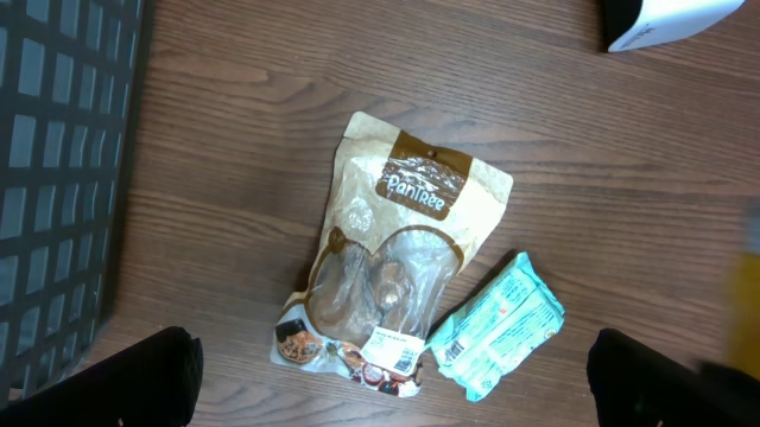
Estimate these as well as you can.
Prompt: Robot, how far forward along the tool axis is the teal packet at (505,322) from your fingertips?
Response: That'd be 194 mm.

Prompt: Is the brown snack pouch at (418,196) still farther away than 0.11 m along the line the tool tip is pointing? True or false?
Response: true

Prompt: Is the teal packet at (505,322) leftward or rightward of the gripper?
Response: Right, I think.

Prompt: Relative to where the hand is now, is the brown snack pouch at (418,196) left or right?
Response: Right, judging by the image.

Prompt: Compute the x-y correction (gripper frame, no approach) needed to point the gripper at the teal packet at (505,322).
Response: The in-plane displacement from the gripper axis to the teal packet at (505,322) amounts to 110 mm to the right and 164 mm down.

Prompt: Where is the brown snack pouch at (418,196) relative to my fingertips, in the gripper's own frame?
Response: Go 32 mm to the right, 60 mm down and 235 mm forward.

